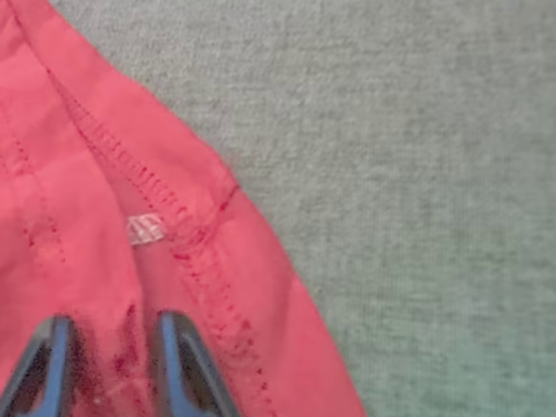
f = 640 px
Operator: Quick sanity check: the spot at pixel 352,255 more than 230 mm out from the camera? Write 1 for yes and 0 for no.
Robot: 0
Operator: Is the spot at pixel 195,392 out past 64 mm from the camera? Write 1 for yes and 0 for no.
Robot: 1
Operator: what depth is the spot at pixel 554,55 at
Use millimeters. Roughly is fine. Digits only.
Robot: 132
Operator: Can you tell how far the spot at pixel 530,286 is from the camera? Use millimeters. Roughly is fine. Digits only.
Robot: 105
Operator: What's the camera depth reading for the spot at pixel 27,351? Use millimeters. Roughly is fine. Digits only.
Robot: 86
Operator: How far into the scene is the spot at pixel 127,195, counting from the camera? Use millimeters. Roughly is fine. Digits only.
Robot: 120
